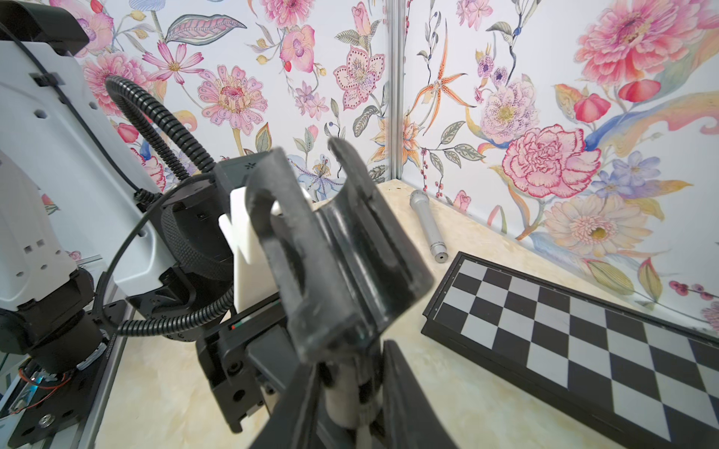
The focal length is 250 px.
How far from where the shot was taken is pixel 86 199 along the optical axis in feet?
0.60

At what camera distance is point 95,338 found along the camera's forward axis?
36.4 cm

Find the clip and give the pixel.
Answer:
[335,249]

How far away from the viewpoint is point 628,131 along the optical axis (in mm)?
358

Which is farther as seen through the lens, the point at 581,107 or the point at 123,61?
the point at 123,61

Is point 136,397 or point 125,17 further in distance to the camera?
point 125,17

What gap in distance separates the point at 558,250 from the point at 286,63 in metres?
0.71

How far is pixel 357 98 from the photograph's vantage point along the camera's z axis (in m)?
0.73

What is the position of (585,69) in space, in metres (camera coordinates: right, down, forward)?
(0.355, -0.205, 0.379)

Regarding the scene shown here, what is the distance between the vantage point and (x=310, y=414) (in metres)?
0.07

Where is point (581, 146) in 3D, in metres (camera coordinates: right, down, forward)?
(0.376, -0.104, 0.410)

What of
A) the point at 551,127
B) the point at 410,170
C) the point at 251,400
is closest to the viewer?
the point at 251,400

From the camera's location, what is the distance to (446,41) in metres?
0.58

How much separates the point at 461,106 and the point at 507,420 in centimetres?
55.1

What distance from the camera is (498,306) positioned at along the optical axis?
349 mm

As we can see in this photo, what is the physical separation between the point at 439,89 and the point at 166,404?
2.473 feet

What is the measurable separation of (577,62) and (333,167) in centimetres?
57.1

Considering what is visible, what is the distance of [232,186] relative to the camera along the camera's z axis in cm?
11.0
